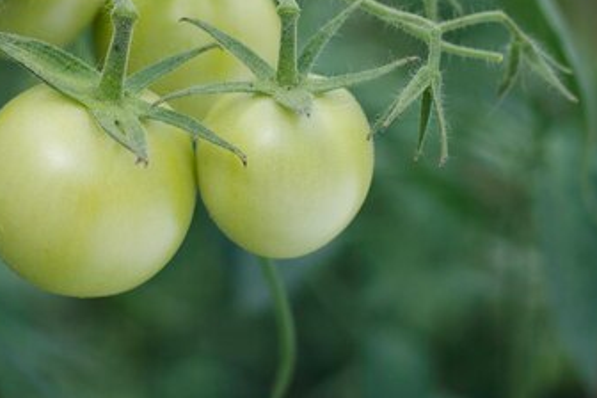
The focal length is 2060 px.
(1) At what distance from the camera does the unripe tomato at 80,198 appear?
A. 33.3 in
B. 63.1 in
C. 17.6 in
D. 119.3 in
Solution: C. 17.6 in
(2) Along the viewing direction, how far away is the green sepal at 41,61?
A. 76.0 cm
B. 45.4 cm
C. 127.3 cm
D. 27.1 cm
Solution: B. 45.4 cm
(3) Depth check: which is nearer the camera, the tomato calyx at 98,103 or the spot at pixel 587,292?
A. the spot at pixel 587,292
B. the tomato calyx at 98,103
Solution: B. the tomato calyx at 98,103
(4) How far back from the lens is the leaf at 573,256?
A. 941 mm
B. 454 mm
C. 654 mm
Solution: C. 654 mm
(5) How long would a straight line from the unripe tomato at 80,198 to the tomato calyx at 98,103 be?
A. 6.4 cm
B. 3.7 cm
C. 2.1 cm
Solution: C. 2.1 cm
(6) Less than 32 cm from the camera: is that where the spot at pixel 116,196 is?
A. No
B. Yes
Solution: A. No
